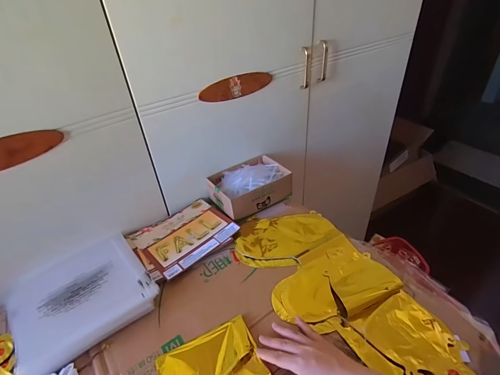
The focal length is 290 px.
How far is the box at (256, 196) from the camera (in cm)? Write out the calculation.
Edge pixels: (213, 203), (290, 171)
Real span ~ 21.2 cm
Apparent span = sqrt((290 - 213)**2 + (203 - 171)**2) = 83 px
Distance from the camera = focal length * real span / apparent span = 290 * 21.2 / 83 = 74.1 cm
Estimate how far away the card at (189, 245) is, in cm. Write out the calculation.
Edge pixels: (143, 266), (225, 214)
Real span ~ 21.8 cm
Apparent span = sqrt((225 - 143)**2 + (266 - 214)**2) = 97 px
Distance from the camera = focal length * real span / apparent span = 290 * 21.8 / 97 = 65.2 cm
